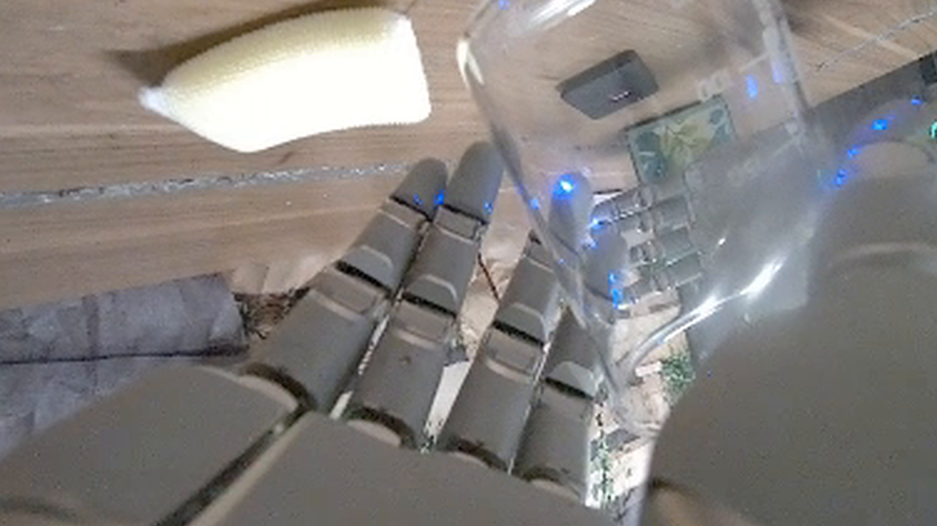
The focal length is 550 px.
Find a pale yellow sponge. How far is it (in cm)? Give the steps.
Pixel: (295, 76)
Opposite edges: (147, 107), (419, 58)
Size in pixels = sqrt((419 - 147)^2 + (107 - 58)^2) = 276 px
Real size: about 10.4 cm
Depth = focal length * real size / size in pixels = 550 * 10.4 / 276 = 20.7 cm
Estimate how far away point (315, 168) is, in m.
0.380
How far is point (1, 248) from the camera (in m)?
0.338
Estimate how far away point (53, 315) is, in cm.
48.9
